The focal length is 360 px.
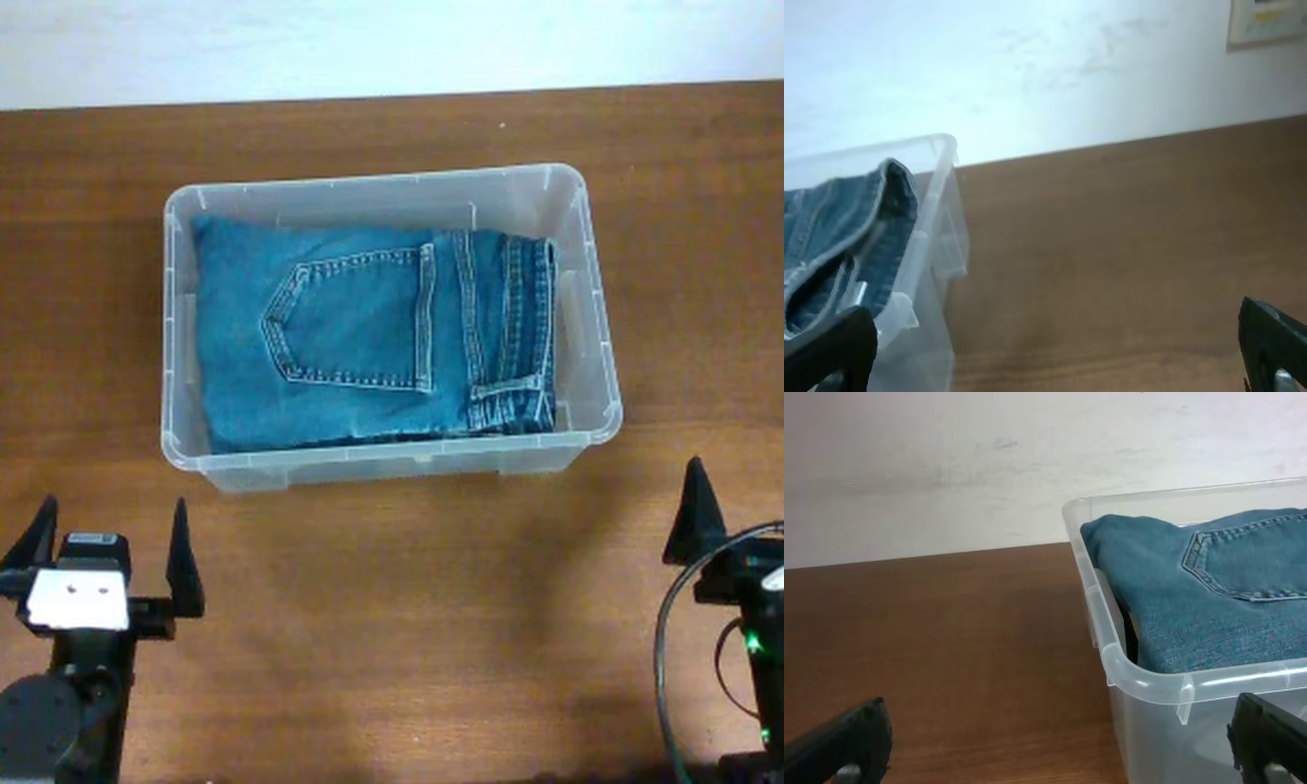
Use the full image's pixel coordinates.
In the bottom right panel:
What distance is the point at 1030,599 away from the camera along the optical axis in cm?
47.6

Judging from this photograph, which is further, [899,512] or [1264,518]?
[899,512]

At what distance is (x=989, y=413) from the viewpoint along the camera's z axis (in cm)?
53.1

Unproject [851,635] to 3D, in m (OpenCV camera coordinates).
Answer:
(-0.241, 0.059, 0.449)

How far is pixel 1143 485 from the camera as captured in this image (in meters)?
0.586

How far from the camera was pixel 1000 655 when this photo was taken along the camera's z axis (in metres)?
0.384

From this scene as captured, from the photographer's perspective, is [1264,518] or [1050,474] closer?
[1264,518]

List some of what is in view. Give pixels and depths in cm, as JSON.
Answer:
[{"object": "jeans", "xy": [1259, 599], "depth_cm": 22.2}, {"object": "white wall", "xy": [932, 467], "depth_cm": 56.9}]

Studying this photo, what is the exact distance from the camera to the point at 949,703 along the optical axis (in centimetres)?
33.5

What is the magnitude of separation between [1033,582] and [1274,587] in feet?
1.078

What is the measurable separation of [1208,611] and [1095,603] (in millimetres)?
72

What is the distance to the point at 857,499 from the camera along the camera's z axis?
59.1cm

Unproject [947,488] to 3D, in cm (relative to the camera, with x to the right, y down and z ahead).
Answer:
(-16.0, -16.2, 58.4)

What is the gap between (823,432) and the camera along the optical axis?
543mm

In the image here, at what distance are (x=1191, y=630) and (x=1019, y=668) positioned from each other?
0.668 feet

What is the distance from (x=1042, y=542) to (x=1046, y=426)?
191mm

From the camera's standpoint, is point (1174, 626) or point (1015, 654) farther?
point (1015, 654)

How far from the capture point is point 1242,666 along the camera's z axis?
149mm
